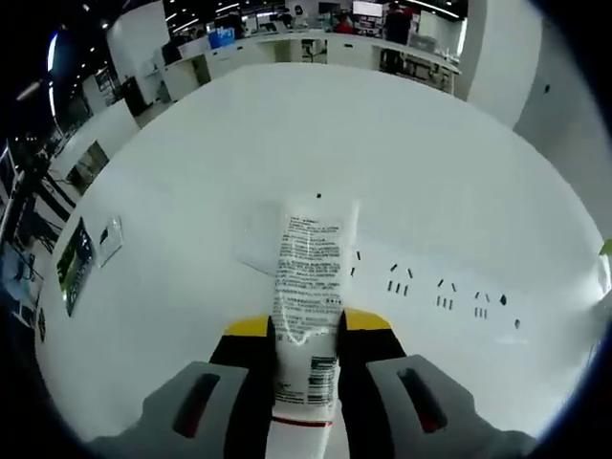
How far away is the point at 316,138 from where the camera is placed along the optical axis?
22.5 cm

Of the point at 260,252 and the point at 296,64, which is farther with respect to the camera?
the point at 296,64

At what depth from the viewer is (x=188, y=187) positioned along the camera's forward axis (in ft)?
0.627

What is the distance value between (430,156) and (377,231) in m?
0.144

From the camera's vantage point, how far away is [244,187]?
18.5cm

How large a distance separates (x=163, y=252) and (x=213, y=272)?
0.060 meters

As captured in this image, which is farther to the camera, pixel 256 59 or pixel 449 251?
pixel 256 59

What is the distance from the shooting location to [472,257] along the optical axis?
0.135 meters

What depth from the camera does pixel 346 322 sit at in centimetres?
9.1

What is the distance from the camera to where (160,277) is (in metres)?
0.137

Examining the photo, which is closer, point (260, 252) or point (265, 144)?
point (260, 252)

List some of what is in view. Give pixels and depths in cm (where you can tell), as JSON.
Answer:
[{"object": "white tube", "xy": [308, 311]}, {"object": "white tabletop", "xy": [191, 172], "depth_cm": 20.5}, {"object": "green packet", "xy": [74, 256]}, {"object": "white power strip", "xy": [421, 282], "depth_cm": 12.9}]

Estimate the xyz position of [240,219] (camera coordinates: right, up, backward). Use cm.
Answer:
(-5.7, 0.5, -16.5)

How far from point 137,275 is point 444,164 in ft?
1.170

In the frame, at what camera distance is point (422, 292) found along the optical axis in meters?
0.125

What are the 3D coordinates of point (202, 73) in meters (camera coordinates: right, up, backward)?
(-1.746, 2.530, -2.296)

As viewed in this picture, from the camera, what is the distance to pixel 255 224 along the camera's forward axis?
16.2cm

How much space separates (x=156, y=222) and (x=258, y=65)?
63.1 centimetres
